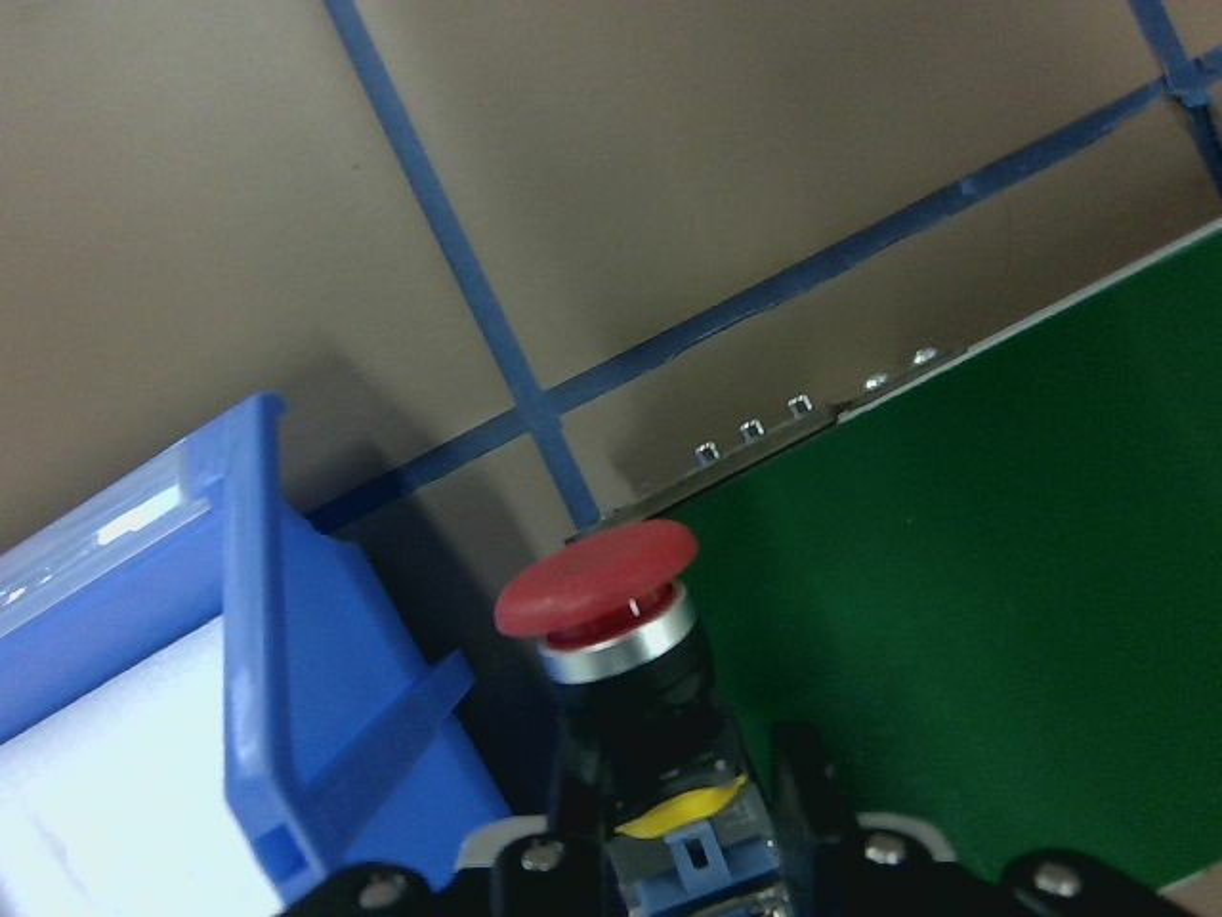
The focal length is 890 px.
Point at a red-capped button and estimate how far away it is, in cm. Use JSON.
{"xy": [575, 597], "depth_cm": 14.9}
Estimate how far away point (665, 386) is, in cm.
30.8
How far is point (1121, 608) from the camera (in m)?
0.231
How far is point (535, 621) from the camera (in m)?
0.152
